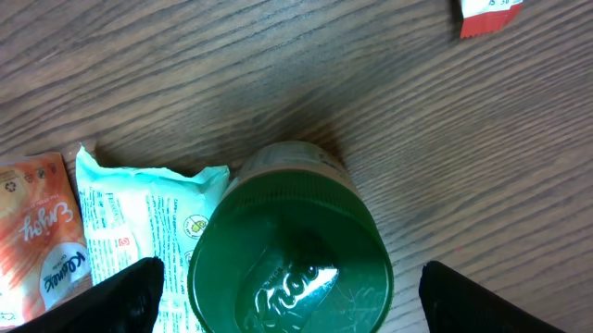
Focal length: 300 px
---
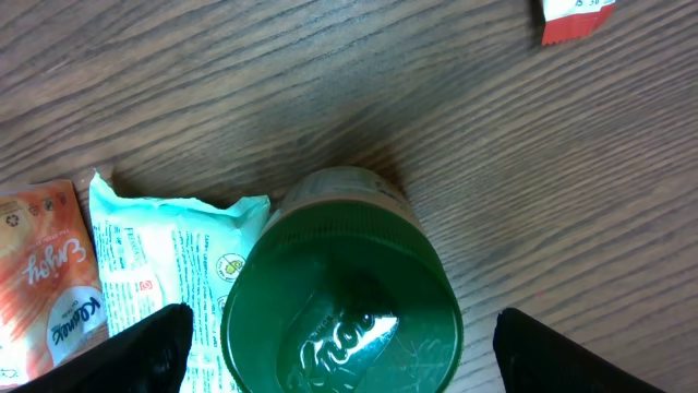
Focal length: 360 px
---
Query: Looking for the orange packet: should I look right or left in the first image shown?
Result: Left.
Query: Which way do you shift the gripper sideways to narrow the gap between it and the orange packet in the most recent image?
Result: Left.
